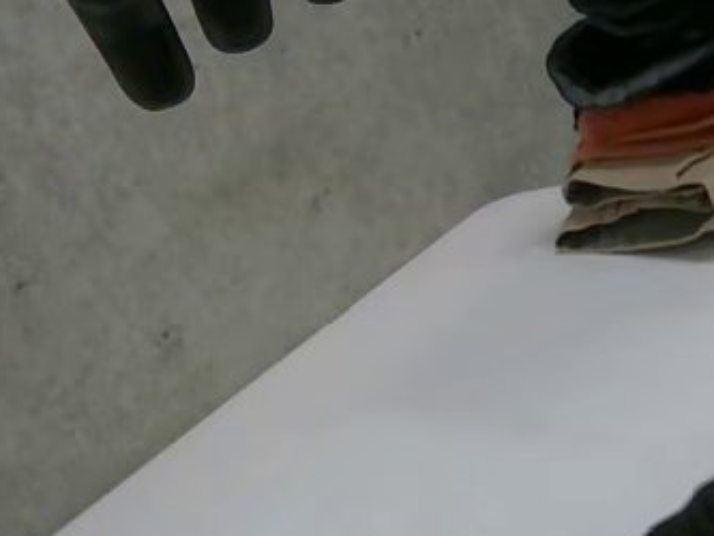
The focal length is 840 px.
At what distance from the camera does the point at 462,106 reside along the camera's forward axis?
0.988 meters

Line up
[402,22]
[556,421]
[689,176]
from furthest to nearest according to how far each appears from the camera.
[402,22] > [689,176] > [556,421]

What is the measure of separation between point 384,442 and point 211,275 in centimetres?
28.3

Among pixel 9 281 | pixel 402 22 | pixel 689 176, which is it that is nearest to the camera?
pixel 689 176

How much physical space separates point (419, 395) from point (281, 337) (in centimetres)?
24.7

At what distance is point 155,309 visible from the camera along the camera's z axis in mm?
719

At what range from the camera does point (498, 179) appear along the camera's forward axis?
1.019 meters

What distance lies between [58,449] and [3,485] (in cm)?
4.4

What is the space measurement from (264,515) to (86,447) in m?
0.215

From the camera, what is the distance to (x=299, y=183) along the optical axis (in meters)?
0.825

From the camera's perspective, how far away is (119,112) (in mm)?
716

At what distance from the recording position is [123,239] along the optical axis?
2.318 feet

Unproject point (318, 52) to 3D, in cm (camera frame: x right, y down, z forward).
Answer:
(-3.5, -21.3, 85.5)

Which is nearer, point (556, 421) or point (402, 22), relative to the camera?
point (556, 421)

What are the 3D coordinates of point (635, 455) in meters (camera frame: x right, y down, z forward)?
(0.136, 0.092, 0.394)

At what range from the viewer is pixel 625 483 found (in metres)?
0.379

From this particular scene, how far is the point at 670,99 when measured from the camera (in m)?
0.593

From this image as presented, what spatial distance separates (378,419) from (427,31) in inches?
21.38

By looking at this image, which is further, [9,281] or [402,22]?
[402,22]

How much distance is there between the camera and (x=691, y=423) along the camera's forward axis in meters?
0.397

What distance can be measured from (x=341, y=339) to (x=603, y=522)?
16.80 inches

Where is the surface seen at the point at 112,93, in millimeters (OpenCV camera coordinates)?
(-191, -139, 713)

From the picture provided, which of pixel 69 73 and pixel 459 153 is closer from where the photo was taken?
pixel 69 73
